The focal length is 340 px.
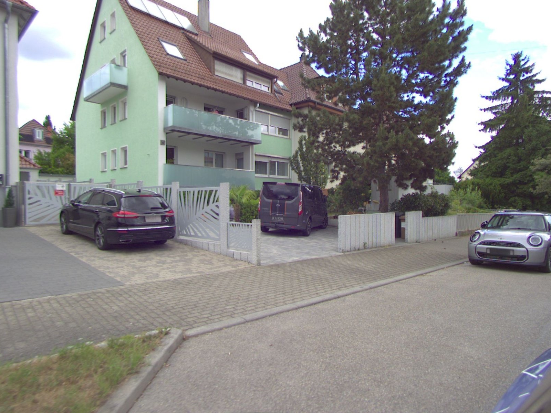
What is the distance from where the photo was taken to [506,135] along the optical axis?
3580 centimetres

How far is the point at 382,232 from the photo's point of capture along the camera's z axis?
11.8 meters

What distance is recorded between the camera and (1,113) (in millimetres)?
10979

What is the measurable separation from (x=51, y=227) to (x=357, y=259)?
32.6 feet

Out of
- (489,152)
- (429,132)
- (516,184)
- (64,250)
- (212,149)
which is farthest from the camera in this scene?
(489,152)

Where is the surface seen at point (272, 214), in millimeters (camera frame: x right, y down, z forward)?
(-145, 301, 12878)

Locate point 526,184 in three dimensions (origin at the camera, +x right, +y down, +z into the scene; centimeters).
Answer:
(2352, -204, 3342)

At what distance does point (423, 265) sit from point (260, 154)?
577 inches

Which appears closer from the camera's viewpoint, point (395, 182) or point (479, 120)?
point (395, 182)

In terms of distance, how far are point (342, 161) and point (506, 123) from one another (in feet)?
102

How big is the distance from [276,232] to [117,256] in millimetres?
6962

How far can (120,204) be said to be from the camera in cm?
819

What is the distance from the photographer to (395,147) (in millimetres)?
12820

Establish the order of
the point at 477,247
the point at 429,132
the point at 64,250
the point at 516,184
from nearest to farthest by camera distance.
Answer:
the point at 64,250
the point at 477,247
the point at 429,132
the point at 516,184

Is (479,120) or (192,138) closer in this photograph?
(192,138)

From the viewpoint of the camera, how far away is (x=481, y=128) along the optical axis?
37723mm

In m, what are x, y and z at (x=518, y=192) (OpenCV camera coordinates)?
(23.38, -1.32, 34.23)

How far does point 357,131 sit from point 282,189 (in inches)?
159

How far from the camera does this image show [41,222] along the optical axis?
1147 cm

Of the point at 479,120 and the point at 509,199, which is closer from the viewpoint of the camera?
the point at 509,199

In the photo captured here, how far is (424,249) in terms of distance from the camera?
11507 mm

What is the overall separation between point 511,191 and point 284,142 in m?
25.0

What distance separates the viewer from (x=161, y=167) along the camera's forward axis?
16.6 meters
